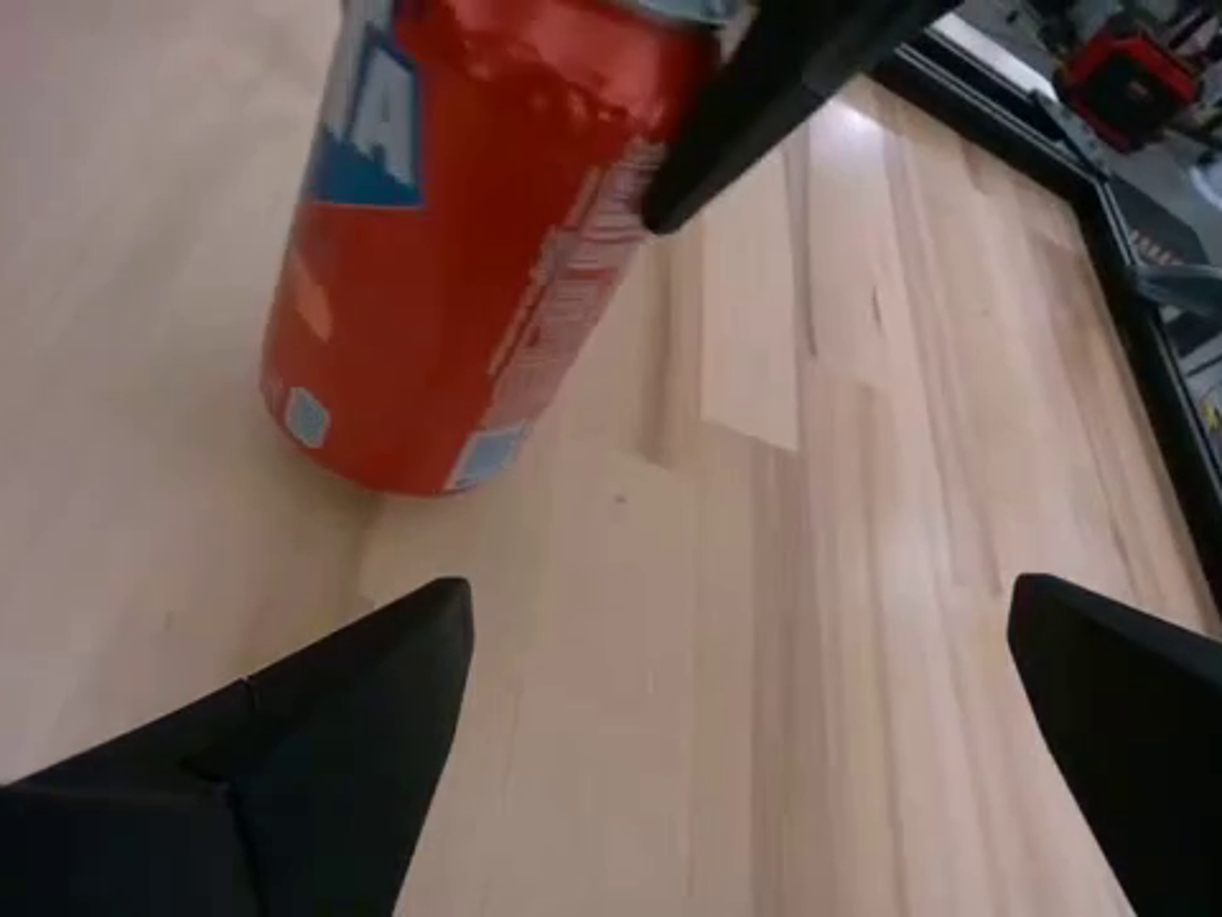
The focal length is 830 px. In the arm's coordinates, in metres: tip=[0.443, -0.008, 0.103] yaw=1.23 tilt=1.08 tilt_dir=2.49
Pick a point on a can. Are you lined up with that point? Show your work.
Can: at (507, 103)
Where the gripper would land if lowered vertically: (479, 796)
Offset right in the image ≈ -0.047 m, ignoring height (the point only appears right of the landing spot because of the viewpoint)
Offset up in the image ≈ 0.069 m
Image right, in the arm's axes = (cos(yaw), sin(yaw)) = (cos(1.23), sin(1.23)) = (0.334, 0.942)
Image up, in the arm's axes = (-sin(yaw), cos(yaw)) = (-0.942, 0.334)
Move = offset right * image right + offset up * image up = -0.047 * (0.334, 0.942) + 0.069 * (-0.942, 0.334) = (-0.081, -0.021) m
New position = tip + move = (0.443, -0.008) + (-0.081, -0.021) = (0.362, -0.029) m
Distance to move = sqrt((-0.081)^2 + (-0.021)^2) = 0.084 m
Lined up (within 0.02 m)? 0.084 >= 0.02, so no
